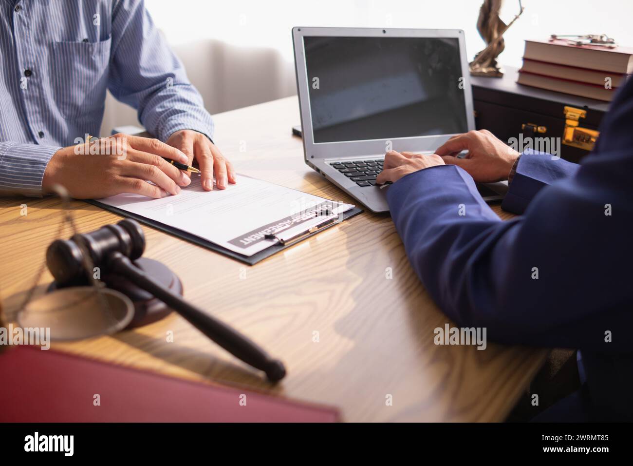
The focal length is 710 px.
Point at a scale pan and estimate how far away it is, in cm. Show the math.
Pixel: (78, 313)
Endpoints: (18, 316), (133, 310)
Size in pixels = sqrt((133 - 18)^2 + (316 - 310)^2) = 115 px
Real size: about 11.0 cm
Depth = focal length * real size / size in pixels = 710 * 11.0 / 115 = 67.9 cm
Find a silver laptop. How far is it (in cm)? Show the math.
Pixel: (380, 99)
Endpoints: (302, 126), (467, 71)
Size in pixels = sqrt((467 - 302)^2 + (126 - 71)^2) = 174 px
Real size: about 29.1 cm
Depth = focal length * real size / size in pixels = 710 * 29.1 / 174 = 118.7 cm
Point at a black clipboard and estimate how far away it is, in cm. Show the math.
Pixel: (212, 244)
Endpoints: (84, 201), (360, 212)
Size in pixels = sqrt((360 - 84)^2 + (212 - 201)^2) = 276 px
Real size: about 34.6 cm
Depth = focal length * real size / size in pixels = 710 * 34.6 / 276 = 89.0 cm
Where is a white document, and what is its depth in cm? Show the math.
Pixel: (234, 212)
Endpoints: (99, 200), (350, 208)
Size in pixels = sqrt((350 - 99)^2 + (208 - 200)^2) = 251 px
Real size: about 34.2 cm
Depth = focal length * real size / size in pixels = 710 * 34.2 / 251 = 96.7 cm
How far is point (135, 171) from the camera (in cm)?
98.8
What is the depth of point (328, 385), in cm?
69.5
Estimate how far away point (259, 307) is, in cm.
78.2
